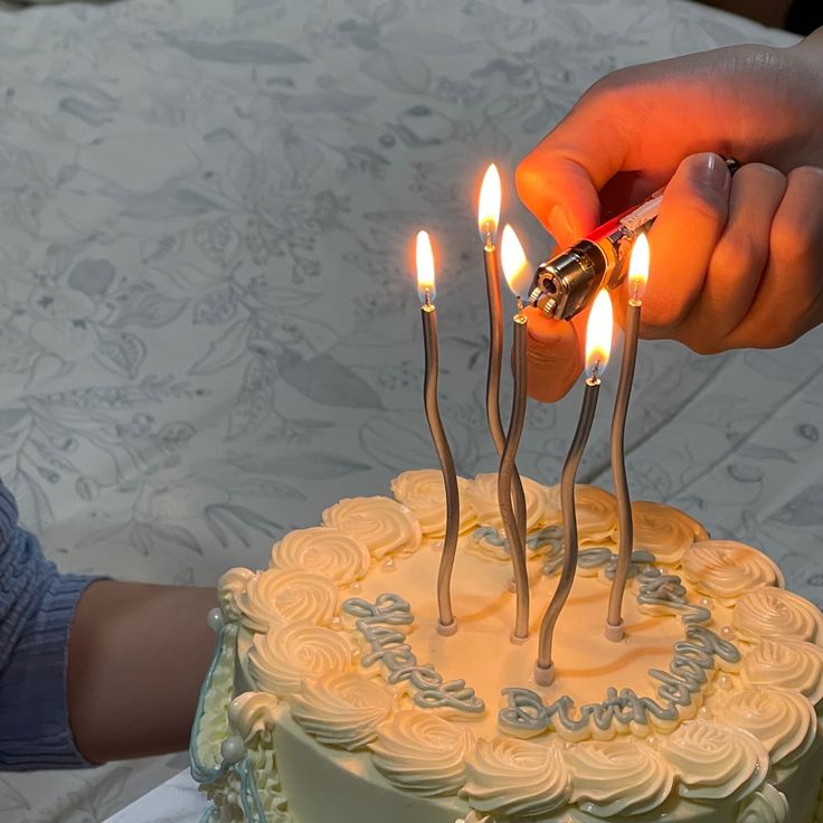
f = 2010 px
Question: How much does the candle flame at [598, 334] measure along its longest side?
[A] 1.1 centimetres
[B] 2.4 centimetres
Answer: [B]

Question: What's the end-to-end length of the lit candle at [514, 431]?
[A] 11.9 centimetres
[B] 70.7 centimetres
[C] 21.6 centimetres
[D] 39.0 centimetres
Answer: [A]

Question: The candle flame at [598, 334] width?
Answer: 0.7 centimetres.

Question: How far from the camera would you say the piped rosette on cake at [663, 531] is?
[A] 41.1 centimetres
[B] 100.7 centimetres
[C] 64.3 centimetres
Answer: [C]

Question: longest dimension the piped rosette on cake at [663, 531]
Answer: 3.0 centimetres.

